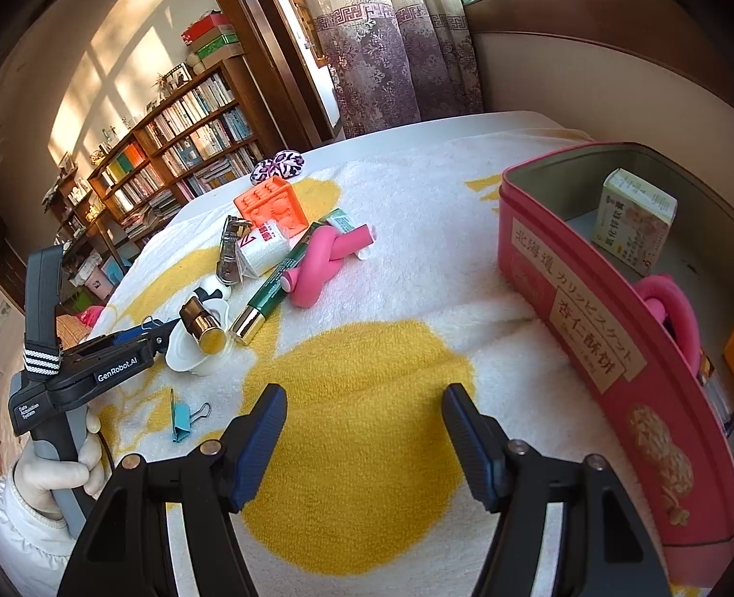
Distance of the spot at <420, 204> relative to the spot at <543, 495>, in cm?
About 24cm.
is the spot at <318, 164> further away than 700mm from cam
no
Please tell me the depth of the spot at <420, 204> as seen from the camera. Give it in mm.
254mm from the camera.
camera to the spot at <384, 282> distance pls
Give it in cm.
The depth is 20cm.
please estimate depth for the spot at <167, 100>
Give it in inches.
Close to 45in.
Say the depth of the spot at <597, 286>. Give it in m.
It's 0.09m away.
